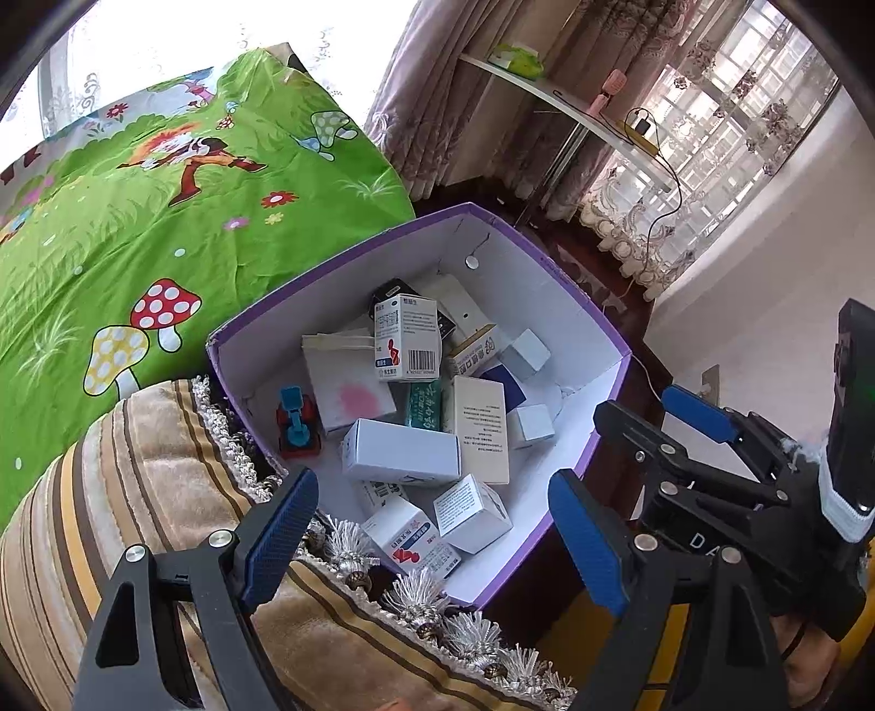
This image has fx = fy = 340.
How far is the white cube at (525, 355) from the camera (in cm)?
38.2
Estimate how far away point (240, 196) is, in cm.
25.6
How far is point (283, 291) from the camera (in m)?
0.218
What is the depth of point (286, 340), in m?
0.265
